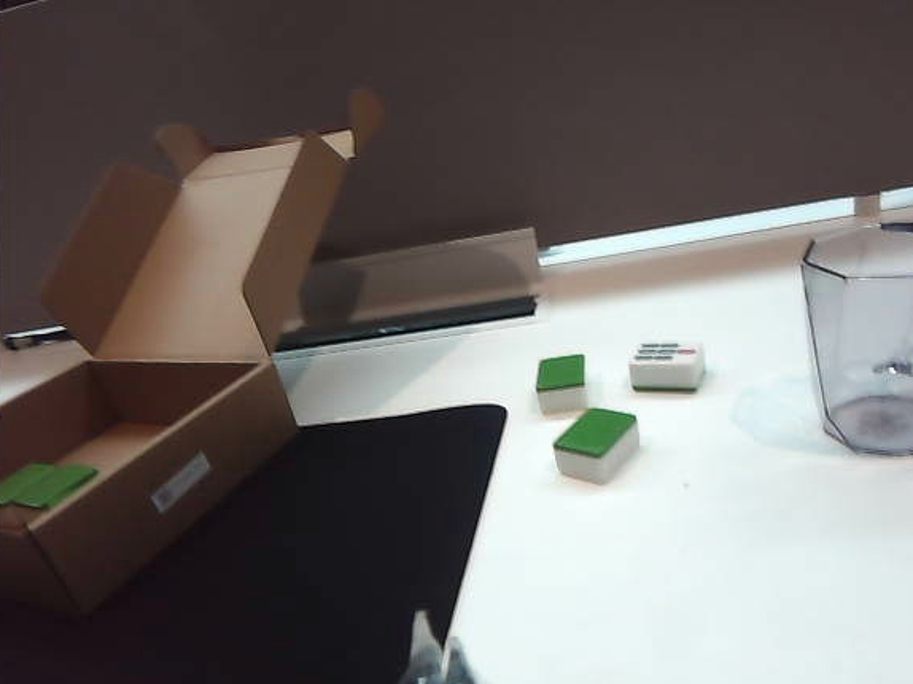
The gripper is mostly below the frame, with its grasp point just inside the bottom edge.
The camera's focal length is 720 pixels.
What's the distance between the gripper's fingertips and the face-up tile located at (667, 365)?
About 393 millimetres from the face-up tile located at (667, 365).

